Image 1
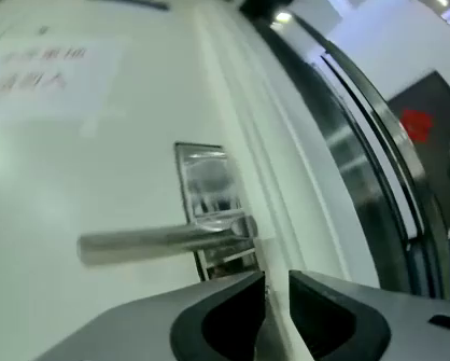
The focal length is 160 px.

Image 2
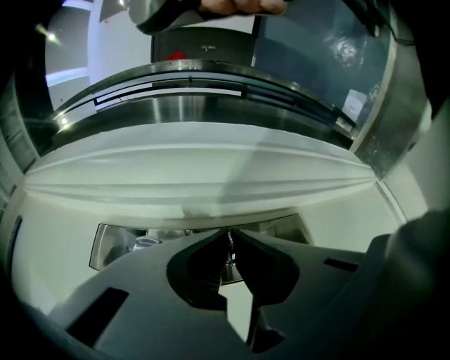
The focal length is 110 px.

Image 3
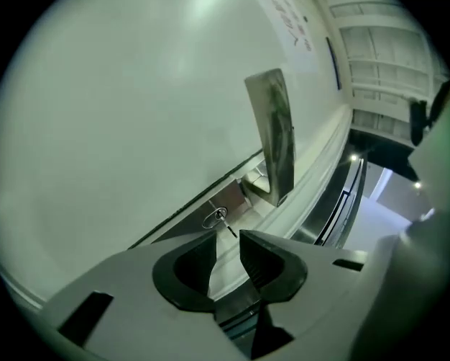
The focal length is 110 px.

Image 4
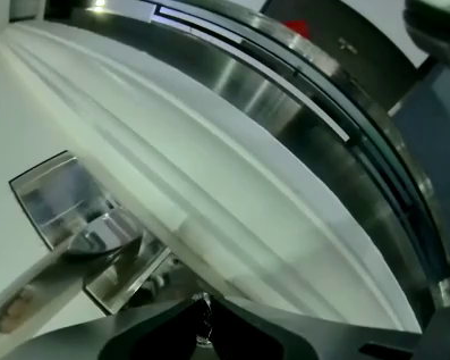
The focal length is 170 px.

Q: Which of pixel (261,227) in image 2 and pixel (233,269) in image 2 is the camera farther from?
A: pixel (261,227) in image 2
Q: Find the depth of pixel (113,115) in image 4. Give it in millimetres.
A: 155
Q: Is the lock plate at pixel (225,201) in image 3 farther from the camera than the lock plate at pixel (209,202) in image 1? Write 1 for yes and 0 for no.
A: 0
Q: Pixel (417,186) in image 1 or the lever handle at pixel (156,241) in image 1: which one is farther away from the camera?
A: pixel (417,186) in image 1
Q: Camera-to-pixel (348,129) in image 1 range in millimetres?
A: 340
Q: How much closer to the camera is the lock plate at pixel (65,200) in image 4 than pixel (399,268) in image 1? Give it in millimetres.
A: 103
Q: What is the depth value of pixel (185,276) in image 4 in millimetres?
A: 109
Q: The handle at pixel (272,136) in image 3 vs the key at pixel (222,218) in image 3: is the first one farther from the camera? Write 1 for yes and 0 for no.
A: 0
